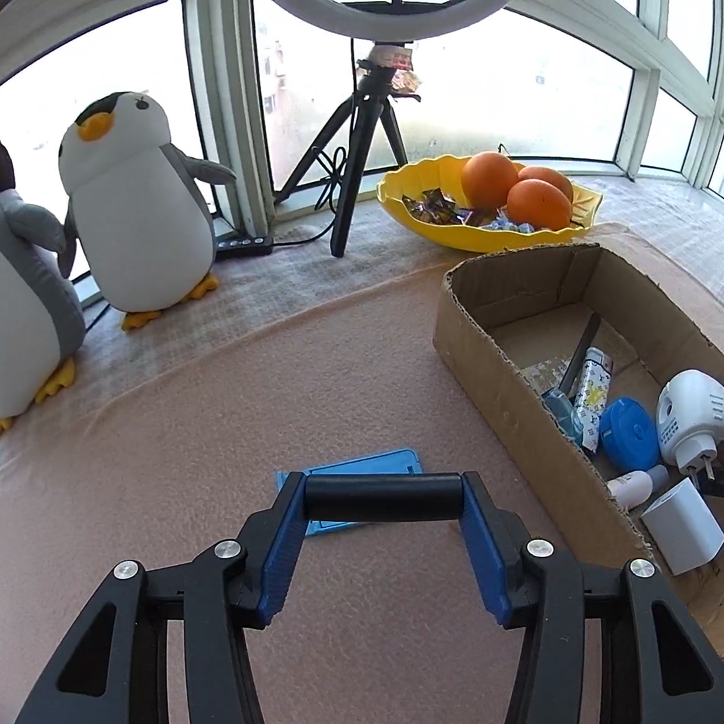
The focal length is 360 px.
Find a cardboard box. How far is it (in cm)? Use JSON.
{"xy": [512, 311], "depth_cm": 25.3}
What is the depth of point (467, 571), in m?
0.16
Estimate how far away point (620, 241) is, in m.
0.38
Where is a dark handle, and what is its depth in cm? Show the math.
Position in the image: (392, 498)
Opposite edges: (383, 474), (384, 522)
Size in the image = √((384 - 383)² + (522 - 474)²) = 48 px
True size ≈ 1.6 cm
Depth = focal length · true size / size in the image = 360 · 1.6 / 48 = 12.0 cm
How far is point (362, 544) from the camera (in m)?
0.17
